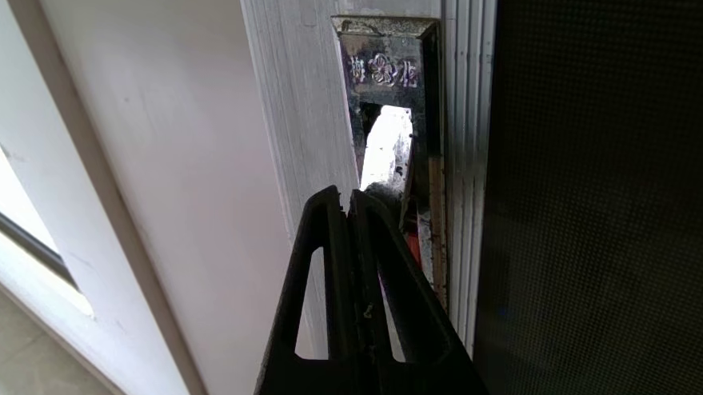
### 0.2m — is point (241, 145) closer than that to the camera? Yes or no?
no

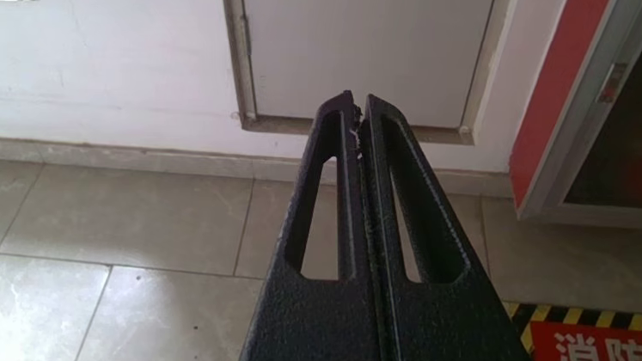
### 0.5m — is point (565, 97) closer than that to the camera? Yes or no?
no

